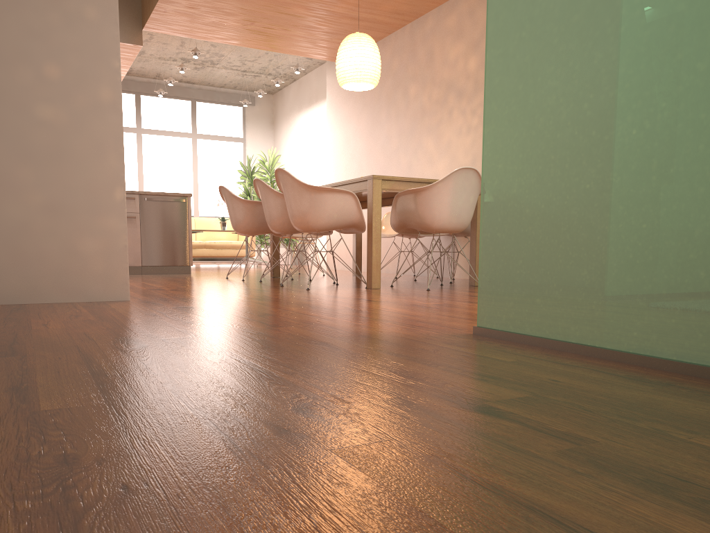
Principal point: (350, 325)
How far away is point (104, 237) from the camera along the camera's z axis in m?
3.25

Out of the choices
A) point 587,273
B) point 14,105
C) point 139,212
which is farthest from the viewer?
point 139,212

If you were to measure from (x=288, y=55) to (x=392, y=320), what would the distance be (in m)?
8.70

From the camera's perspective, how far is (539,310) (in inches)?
71.4

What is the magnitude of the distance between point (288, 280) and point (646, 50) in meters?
4.32

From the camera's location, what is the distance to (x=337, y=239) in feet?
28.5

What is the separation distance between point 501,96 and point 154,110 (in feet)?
35.6

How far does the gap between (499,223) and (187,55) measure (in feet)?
31.1

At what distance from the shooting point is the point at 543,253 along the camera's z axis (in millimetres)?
1789

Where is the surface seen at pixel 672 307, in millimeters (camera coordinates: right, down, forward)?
(758, -43, 1442)

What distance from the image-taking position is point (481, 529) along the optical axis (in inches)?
24.5

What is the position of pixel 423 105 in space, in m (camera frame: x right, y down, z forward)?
(0.80, -2.41, 6.68)

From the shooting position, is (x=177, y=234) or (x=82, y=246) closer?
(x=82, y=246)

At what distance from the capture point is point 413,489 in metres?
0.72

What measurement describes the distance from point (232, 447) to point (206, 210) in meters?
11.7

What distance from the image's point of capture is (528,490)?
28.6 inches

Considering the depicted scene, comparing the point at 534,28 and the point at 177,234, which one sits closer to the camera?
the point at 534,28

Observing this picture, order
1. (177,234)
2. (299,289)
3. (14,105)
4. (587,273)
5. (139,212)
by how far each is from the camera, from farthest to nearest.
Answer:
1. (139,212)
2. (177,234)
3. (299,289)
4. (14,105)
5. (587,273)

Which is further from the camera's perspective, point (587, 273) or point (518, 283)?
point (518, 283)

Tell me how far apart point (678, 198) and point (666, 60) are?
1.06 feet

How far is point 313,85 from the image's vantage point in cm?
1073

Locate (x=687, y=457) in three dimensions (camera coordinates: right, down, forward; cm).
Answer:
(46, 18, 84)

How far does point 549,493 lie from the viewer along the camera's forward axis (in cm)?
72
